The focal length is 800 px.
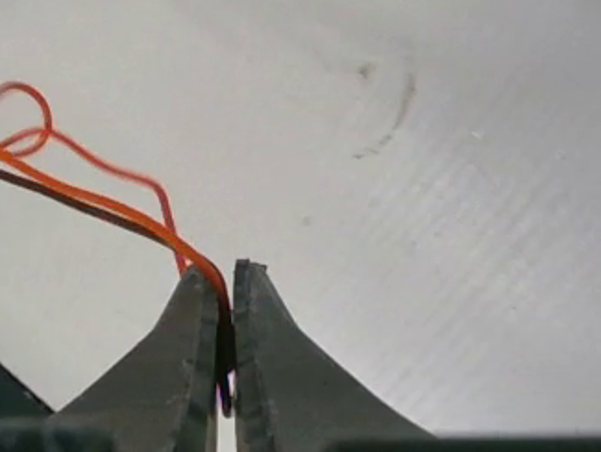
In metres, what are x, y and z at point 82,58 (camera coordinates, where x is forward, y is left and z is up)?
(0.310, 0.087, 0.067)

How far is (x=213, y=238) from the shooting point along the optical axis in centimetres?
31.4

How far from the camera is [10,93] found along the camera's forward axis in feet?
1.087

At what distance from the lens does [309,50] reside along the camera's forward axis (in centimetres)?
27.1

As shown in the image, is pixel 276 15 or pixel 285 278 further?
pixel 285 278

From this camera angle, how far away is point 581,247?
0.850 ft

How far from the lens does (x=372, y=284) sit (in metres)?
0.293

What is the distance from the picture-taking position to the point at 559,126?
248mm

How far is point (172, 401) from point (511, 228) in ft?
0.657

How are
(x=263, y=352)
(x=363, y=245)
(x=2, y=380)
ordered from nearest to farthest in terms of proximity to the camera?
1. (x=263, y=352)
2. (x=363, y=245)
3. (x=2, y=380)

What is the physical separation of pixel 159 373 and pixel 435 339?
21.1cm

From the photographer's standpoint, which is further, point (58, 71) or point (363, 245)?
point (58, 71)

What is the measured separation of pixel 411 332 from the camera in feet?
0.964

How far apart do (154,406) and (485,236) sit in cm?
20.3

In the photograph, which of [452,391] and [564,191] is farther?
[452,391]

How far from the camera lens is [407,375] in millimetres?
301

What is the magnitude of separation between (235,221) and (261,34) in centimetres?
7.3

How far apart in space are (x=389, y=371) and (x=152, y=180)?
117 millimetres

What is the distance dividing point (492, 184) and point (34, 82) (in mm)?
189

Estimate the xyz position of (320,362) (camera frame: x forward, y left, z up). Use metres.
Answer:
(0.097, -0.002, -0.016)

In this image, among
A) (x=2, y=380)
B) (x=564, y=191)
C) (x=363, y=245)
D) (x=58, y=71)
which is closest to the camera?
(x=564, y=191)

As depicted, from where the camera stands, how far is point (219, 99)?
0.958ft

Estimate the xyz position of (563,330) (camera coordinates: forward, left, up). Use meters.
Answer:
(0.271, -0.085, -0.034)
